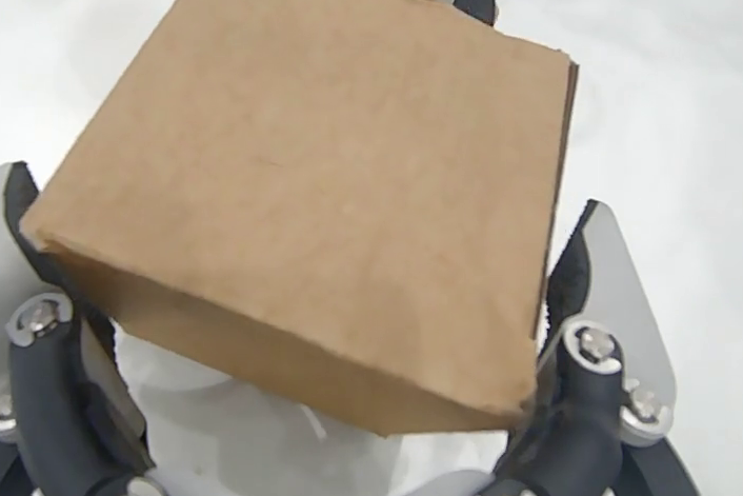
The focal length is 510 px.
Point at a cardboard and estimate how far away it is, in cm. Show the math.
Pixel: (309, 192)
Opposite edges: (138, 53), (537, 322)
Apparent size = sqrt((537 - 138)^2 + (322 - 53)^2) = 481 px
Actual size ≈ 9.1 cm
Distance from the camera = focal length * actual size / apparent size = 510 * 9.1 / 481 = 9.6 cm
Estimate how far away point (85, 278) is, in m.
0.088
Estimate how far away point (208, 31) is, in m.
0.102
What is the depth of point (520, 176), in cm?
10.2
